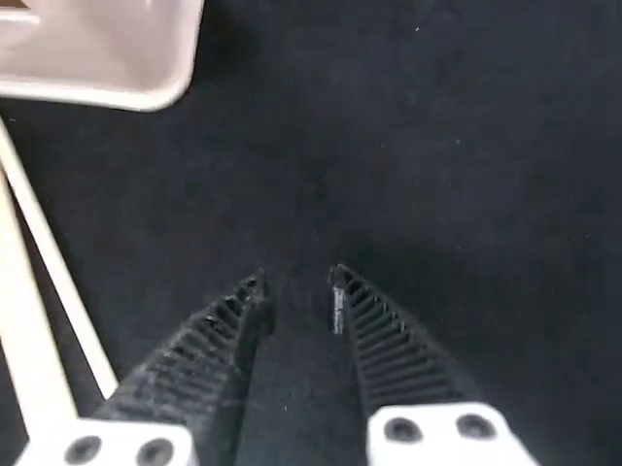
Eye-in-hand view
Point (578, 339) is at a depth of 16.6 cm.
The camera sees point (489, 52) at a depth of 18.4 cm.
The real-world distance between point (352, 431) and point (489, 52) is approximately 16.0 cm.
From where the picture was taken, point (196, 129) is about 17.9 cm away.
